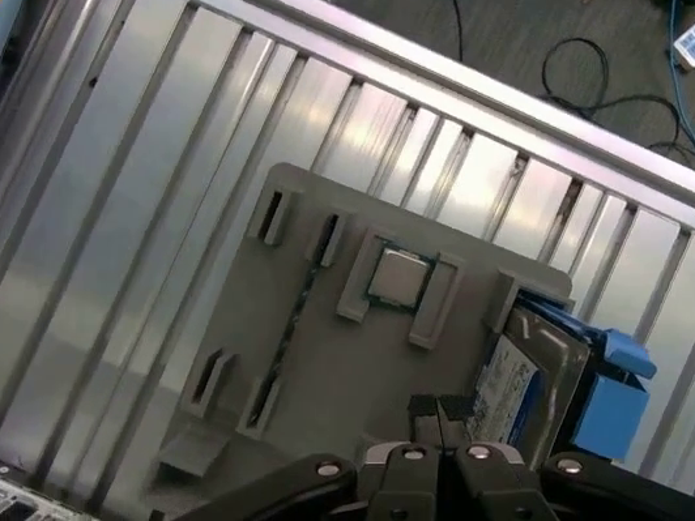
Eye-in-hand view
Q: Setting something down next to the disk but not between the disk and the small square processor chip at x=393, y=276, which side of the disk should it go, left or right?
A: right
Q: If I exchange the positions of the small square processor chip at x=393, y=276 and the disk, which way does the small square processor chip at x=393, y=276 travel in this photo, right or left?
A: right
